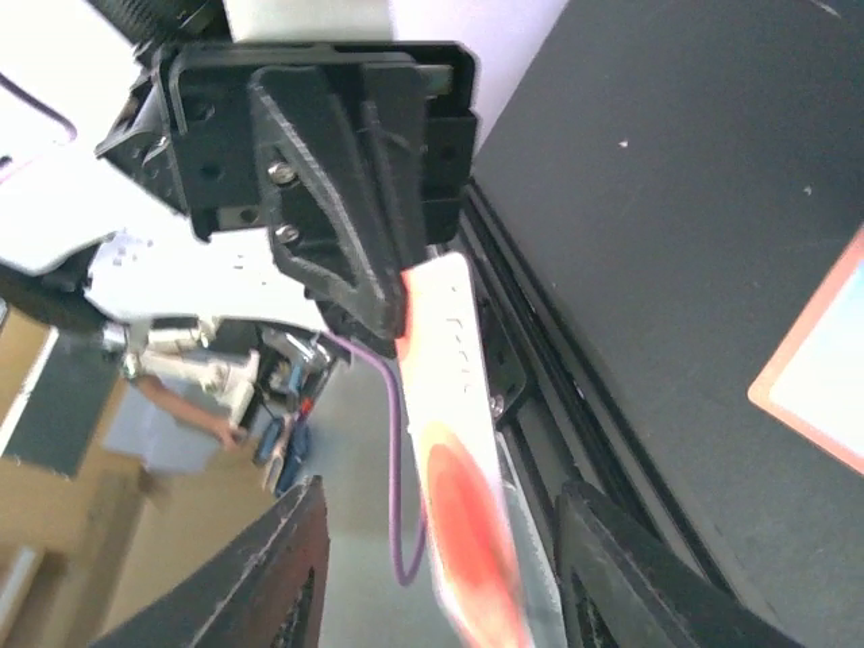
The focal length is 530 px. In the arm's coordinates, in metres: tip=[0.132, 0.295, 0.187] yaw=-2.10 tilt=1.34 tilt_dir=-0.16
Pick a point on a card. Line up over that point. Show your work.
Card: at (452, 405)
Going straight down, the gripper lands at: (484, 519)
Error right in the image ≈ 0.003 m
Error up in the image ≈ 0.020 m
Image right, in the arm's axes = (cos(yaw), sin(yaw)) = (cos(-2.10), sin(-2.10)) = (-0.505, -0.863)
Image up, in the arm's axes = (-sin(yaw), cos(yaw)) = (0.863, -0.505)
Move = error right × image right + error up × image up = 0.003 × (-0.505, -0.863) + 0.020 × (0.863, -0.505) = (0.016, -0.013) m
New position = tip + move = (0.132, 0.295) + (0.016, -0.013) = (0.148, 0.282) m
Length of the move = √(0.016² + (-0.013)²) = 0.021 m
Lined up already (within 0.02 m)? 0.021 ≥ 0.02, so no
